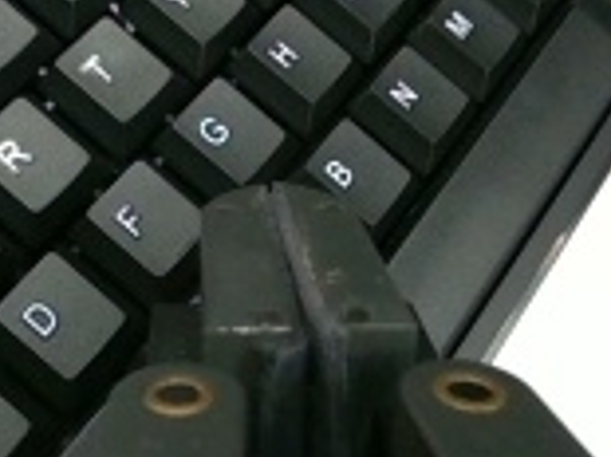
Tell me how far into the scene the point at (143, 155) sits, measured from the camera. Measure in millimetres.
Around 129 mm.
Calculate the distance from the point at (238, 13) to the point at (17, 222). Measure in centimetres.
Around 4.9 cm.
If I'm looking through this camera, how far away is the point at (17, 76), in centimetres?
Around 12.2 cm.
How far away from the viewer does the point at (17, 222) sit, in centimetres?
Around 11.6 cm.
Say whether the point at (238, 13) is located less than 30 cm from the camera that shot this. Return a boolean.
True
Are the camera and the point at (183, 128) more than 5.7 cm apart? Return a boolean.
True
